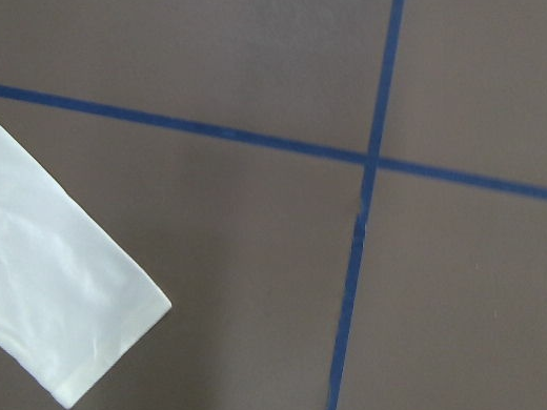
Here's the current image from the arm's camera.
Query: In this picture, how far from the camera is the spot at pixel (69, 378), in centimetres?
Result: 37.8
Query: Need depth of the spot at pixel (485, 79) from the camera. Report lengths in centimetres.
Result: 41.2
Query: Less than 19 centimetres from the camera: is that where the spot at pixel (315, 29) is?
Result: Nope
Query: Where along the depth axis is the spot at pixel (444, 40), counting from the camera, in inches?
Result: 16.3
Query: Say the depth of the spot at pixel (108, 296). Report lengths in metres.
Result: 0.385
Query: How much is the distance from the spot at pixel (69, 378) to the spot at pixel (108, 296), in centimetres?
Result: 7.0
